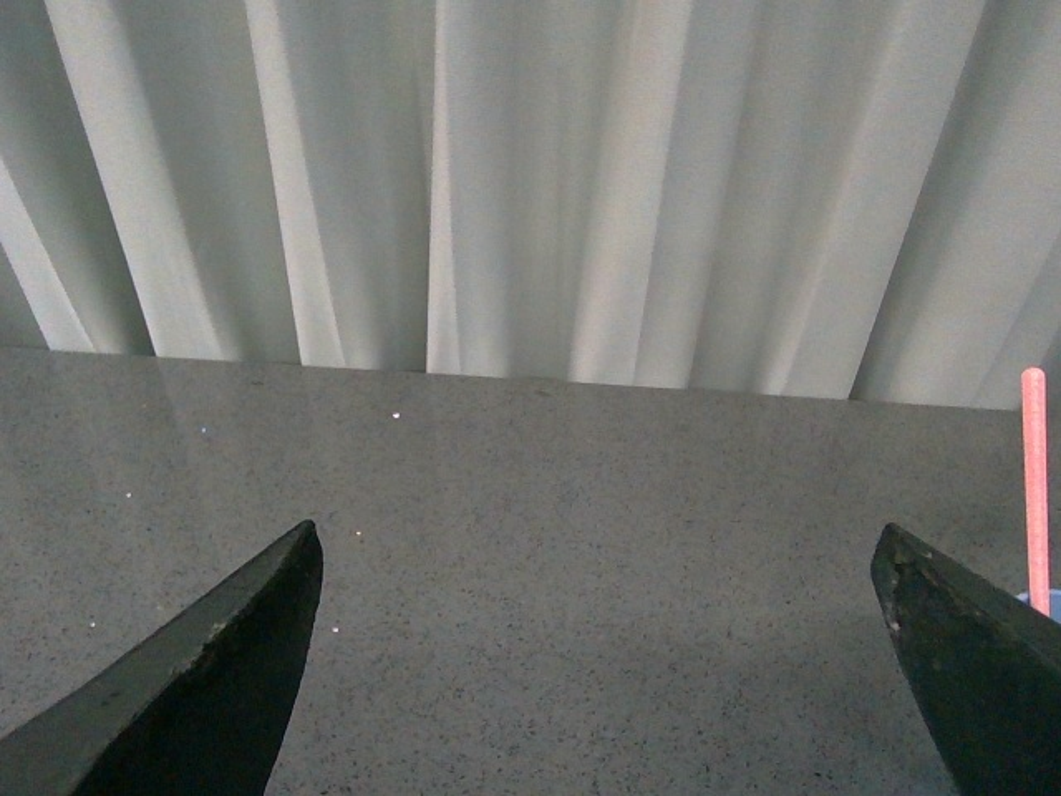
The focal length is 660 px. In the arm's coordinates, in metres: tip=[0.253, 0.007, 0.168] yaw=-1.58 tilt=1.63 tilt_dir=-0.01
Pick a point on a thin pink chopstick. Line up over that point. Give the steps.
Thin pink chopstick: at (1033, 380)
Spot straight below the gripper: below the picture
Error right in the picture ≈ 0.216 m
Error up in the picture ≈ 0.184 m
Picture right, in the arm's axes = (cos(yaw), sin(yaw)) = (cos(-1.58), sin(-1.58)) = (-0.009, -1.000)
Picture up, in the arm's axes = (-sin(yaw), cos(yaw)) = (1.000, -0.009)
Move = error right * picture right + error up * picture up = 0.216 * (-0.009, -1.000) + 0.184 * (1.000, -0.009) = (0.182, -0.218) m
Goal = tip + move = (0.253, 0.007) + (0.182, -0.218) = (0.435, -0.211) m
Distance to move = sqrt(0.182^2 + (-0.218)^2) = 0.284 m
Lined up before the move (within 0.02 m)? 0.284 >= 0.02, so no
